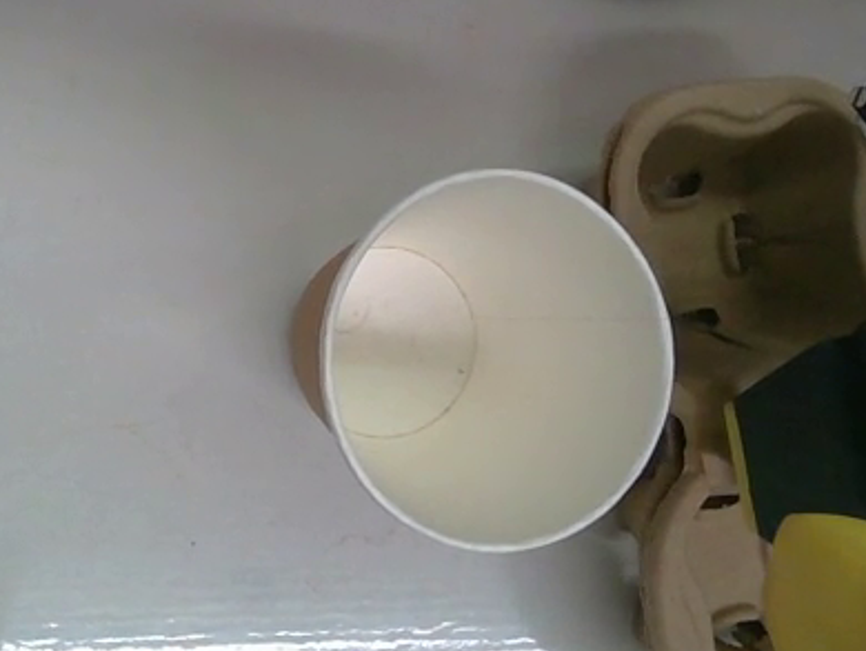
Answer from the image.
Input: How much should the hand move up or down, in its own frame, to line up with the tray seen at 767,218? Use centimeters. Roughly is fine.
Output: Down by 5 centimeters
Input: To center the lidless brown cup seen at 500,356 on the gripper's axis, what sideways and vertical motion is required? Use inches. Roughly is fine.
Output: Right by 2 inches, down by 3 inches
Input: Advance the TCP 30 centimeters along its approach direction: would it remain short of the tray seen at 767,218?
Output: No
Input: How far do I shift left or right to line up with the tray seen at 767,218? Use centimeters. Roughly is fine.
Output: Right by 16 centimeters
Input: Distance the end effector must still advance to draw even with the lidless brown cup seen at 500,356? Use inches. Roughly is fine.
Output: About 6 inches
